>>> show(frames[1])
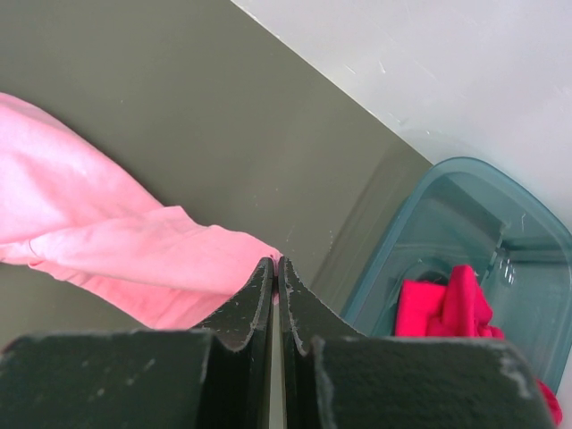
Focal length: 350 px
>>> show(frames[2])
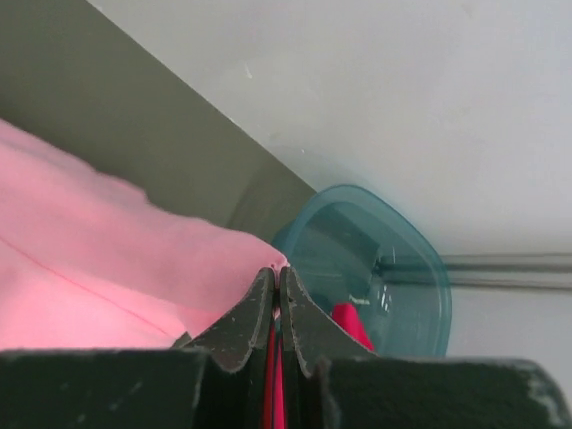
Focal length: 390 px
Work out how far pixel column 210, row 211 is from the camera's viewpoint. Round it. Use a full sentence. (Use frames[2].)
By my estimate, pixel column 210, row 211 is 14 in from the camera.
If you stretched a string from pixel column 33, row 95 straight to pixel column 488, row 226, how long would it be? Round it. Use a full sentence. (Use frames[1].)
Going straight from pixel column 33, row 95 to pixel column 488, row 226 covers 21 in.
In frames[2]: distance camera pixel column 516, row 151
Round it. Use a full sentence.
The z-distance from the camera to pixel column 516, row 151 is 11 in.
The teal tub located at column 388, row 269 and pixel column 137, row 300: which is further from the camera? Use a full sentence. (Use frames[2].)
Between the teal tub located at column 388, row 269 and pixel column 137, row 300, the greater distance from the camera belongs to the teal tub located at column 388, row 269.
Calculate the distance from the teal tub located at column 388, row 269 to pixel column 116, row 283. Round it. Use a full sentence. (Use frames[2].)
Measured point to point, the teal tub located at column 388, row 269 and pixel column 116, row 283 are 14 in apart.
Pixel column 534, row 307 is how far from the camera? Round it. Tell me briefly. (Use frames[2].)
Pixel column 534, row 307 sits 15 in from the camera.
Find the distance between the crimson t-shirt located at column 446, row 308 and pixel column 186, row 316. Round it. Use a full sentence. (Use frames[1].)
The distance separating the crimson t-shirt located at column 446, row 308 and pixel column 186, row 316 is roughly 11 in.
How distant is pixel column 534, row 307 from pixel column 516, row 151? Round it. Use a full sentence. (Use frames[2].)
Going straight from pixel column 516, row 151 to pixel column 534, row 307 covers 8 in.
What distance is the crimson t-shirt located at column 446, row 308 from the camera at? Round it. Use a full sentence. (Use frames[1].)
The camera is separated from the crimson t-shirt located at column 446, row 308 by 15 in.
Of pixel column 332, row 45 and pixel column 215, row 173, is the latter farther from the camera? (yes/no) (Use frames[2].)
yes
